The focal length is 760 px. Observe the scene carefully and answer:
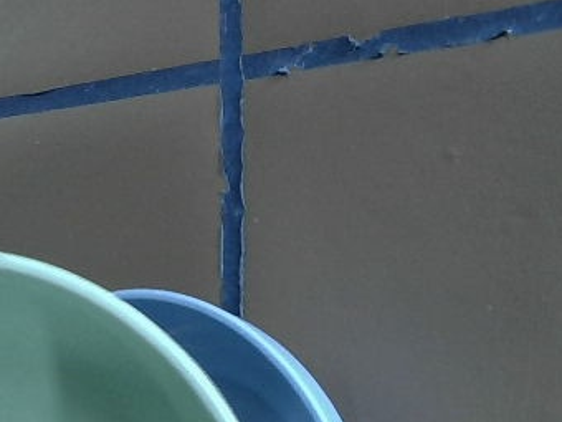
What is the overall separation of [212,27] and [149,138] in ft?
0.168

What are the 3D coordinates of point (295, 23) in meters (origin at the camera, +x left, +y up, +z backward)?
(-0.005, 0.070, -0.286)

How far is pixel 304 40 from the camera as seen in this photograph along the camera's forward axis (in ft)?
0.930

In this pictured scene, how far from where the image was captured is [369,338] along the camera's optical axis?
0.863 ft

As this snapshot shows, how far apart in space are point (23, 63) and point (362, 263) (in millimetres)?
183

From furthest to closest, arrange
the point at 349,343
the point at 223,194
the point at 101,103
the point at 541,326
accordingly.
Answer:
the point at 101,103
the point at 223,194
the point at 349,343
the point at 541,326

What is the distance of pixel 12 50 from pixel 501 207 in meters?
0.227

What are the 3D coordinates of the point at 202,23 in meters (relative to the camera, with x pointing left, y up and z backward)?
(0.031, 0.075, -0.302)

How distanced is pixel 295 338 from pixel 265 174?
6.0 cm

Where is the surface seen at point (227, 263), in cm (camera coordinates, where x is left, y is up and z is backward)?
(2.0, -2.0, -28.7)

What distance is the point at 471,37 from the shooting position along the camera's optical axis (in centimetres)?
25.9

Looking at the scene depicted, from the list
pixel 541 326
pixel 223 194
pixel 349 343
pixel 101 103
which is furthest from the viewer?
pixel 101 103

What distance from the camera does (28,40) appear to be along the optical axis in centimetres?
33.9

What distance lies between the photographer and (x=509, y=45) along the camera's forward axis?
254mm

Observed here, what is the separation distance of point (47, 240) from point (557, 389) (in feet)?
0.670

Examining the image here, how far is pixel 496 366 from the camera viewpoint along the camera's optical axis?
0.246 meters

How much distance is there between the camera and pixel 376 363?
26.1cm

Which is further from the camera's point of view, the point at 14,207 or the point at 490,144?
the point at 14,207

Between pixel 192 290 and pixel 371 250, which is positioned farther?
pixel 192 290

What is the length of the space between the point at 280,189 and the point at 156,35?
0.088 metres

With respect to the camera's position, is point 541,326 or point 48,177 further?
point 48,177

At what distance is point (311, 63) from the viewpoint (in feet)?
0.924

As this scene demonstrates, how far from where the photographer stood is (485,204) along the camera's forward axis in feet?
0.829
